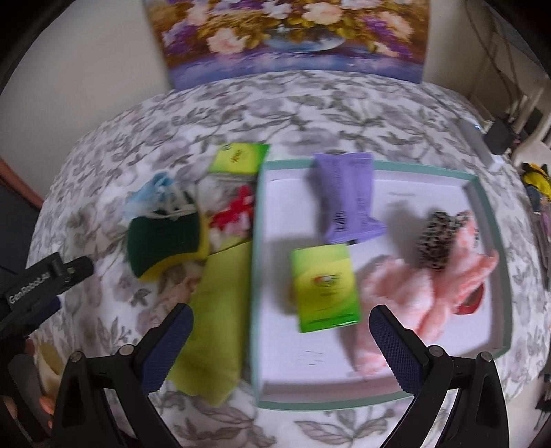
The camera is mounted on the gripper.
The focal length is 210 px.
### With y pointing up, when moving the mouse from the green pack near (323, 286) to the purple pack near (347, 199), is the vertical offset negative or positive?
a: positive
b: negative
a

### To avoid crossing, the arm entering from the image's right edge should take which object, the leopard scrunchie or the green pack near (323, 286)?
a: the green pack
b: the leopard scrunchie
b

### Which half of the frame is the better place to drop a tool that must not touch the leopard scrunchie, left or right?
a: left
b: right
a

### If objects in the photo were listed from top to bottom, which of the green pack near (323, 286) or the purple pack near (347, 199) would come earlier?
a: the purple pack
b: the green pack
a

